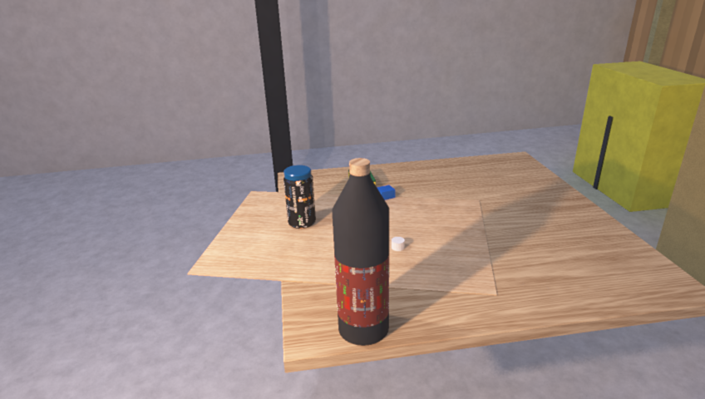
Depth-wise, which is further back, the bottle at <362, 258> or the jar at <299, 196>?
The jar
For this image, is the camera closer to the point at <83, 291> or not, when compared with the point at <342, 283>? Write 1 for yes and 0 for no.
0
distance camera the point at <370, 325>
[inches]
30.8in
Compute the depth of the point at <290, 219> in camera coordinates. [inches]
44.9in
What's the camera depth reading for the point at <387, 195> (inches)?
49.9in
